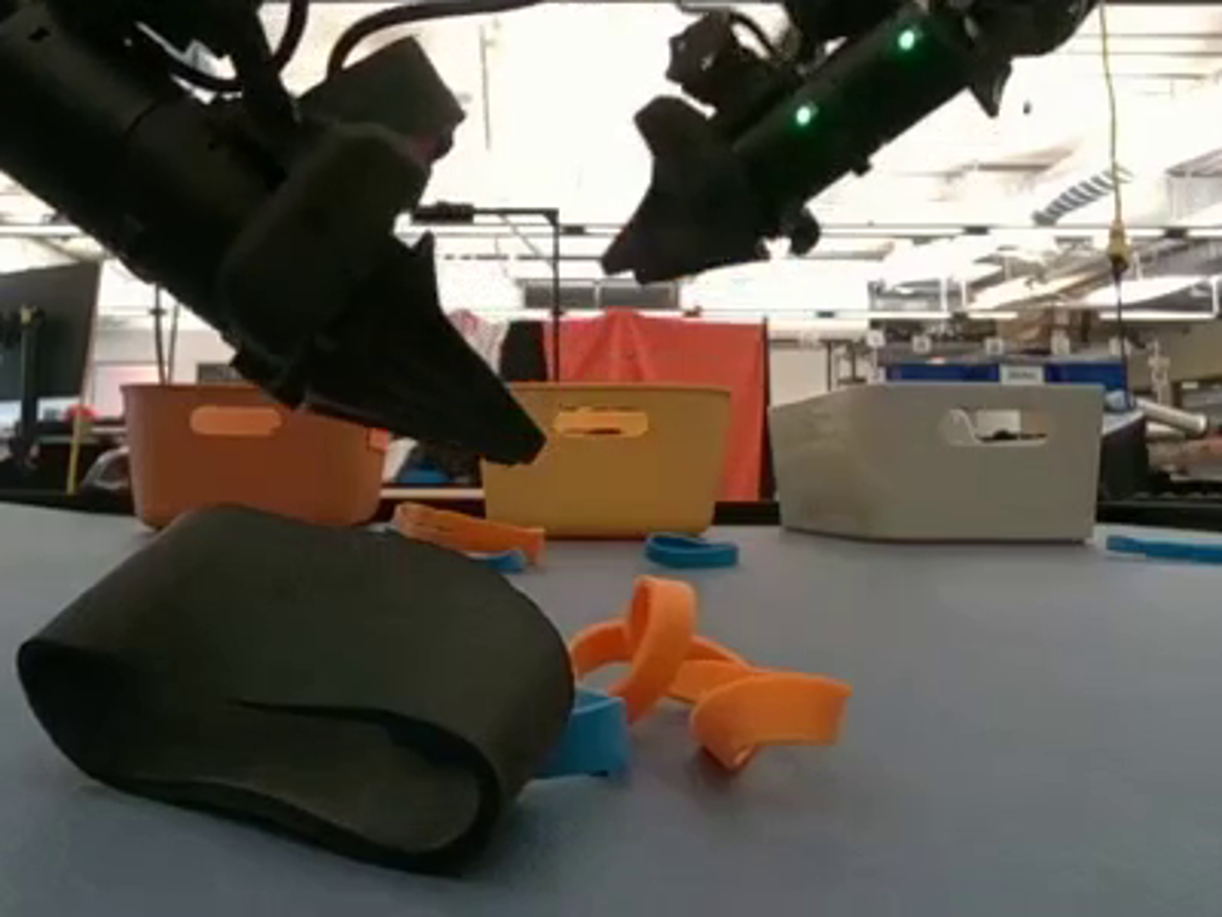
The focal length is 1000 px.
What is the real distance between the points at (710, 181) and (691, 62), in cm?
9.6
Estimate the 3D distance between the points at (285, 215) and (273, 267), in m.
0.01
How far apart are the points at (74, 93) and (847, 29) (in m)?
0.39
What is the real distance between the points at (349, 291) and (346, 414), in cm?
7.4
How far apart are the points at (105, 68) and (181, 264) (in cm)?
6.2
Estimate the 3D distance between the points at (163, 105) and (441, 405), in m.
0.12
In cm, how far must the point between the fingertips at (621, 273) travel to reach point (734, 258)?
6.5
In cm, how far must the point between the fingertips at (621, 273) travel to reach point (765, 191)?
10.1
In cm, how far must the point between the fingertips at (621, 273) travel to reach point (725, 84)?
12.1
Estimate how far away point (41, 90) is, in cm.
29.1
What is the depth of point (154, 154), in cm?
29.4
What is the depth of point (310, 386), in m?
0.28
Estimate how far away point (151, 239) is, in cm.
30.0
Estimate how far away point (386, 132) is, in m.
0.24
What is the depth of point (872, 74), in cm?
48.6
